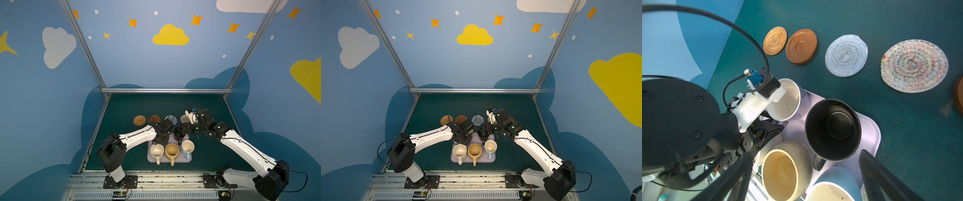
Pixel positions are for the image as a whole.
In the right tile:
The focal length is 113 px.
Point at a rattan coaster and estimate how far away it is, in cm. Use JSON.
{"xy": [775, 40], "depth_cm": 41.6}
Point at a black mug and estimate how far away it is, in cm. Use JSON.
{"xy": [833, 128], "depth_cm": 26.6}
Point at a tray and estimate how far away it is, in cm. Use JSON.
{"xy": [872, 132], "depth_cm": 23.9}
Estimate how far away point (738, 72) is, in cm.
47.7
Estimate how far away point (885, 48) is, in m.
0.262
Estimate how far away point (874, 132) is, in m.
0.237
